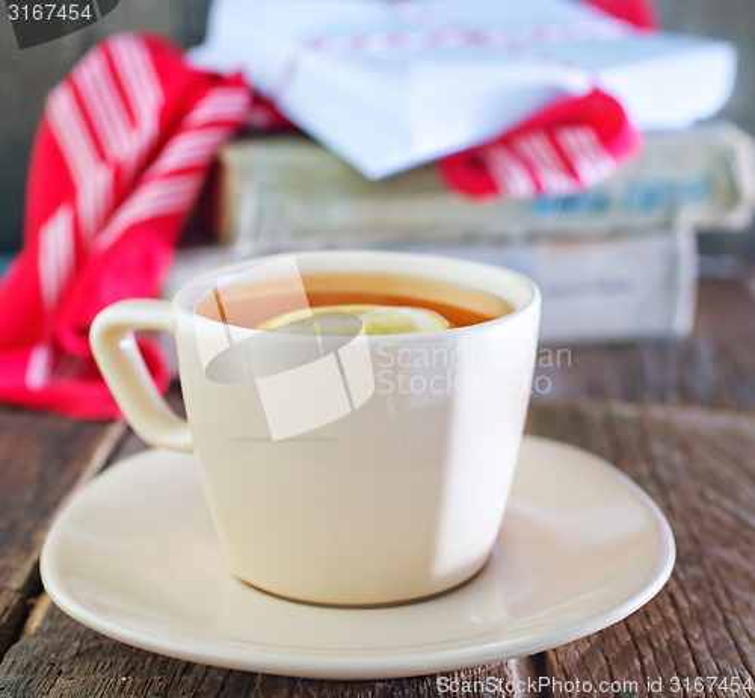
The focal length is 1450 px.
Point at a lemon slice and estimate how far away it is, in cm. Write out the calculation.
Pixel: (357, 321)
Endpoints: (257, 327), (447, 321)
Size in pixels = √((447 - 257)² + (327 - 321)²) = 190 px
True size ≈ 4.6 cm
Distance = focal length × true size / size in pixels = 1450 × 4.6 / 190 = 35.1 cm
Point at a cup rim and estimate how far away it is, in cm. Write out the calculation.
Pixel: (391, 259)
Endpoints: (189, 280), (539, 292)
Size in pixels = √((539 - 189)² + (292 - 280)²) = 350 px
True size ≈ 8.7 cm
Distance = focal length × true size / size in pixels = 1450 × 8.7 / 350 = 36.0 cm
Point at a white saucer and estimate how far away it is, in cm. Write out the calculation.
Pixel: (231, 623)
Endpoints: (46, 582), (671, 568)
Size in pixels = √((671 - 46)² + (582 - 568)²) = 625 px
True size ≈ 15.0 cm
Distance = focal length × true size / size in pixels = 1450 × 15.0 / 625 = 34.8 cm
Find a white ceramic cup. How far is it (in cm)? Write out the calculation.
Pixel: (342, 429)
Endpoints: (106, 378), (514, 466)
Size in pixels = √((514 - 106)² + (466 - 378)²) = 417 px
True size ≈ 9.8 cm
Distance = focal length × true size / size in pixels = 1450 × 9.8 / 417 = 34.1 cm
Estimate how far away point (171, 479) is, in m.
0.408
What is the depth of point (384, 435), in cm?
33.3
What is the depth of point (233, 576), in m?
0.361
